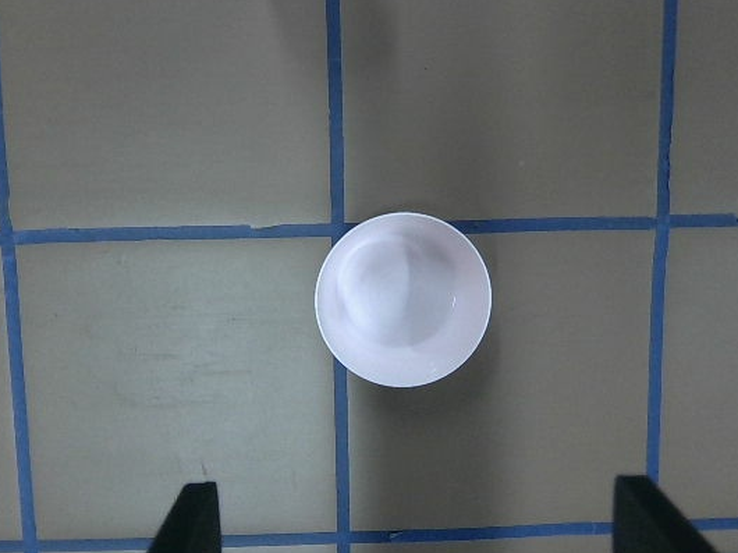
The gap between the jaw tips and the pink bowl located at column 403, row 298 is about 32.1 cm.
